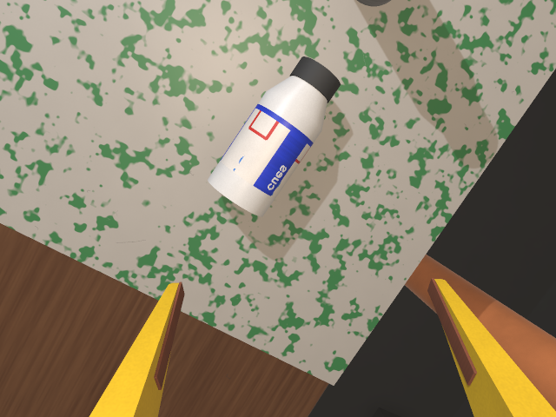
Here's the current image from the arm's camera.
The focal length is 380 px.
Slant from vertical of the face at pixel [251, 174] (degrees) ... 82°
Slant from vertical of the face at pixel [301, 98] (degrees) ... 64°
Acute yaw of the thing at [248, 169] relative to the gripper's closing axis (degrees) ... 54°
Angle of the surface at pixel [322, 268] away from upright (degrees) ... 90°
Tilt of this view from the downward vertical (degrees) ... 15°
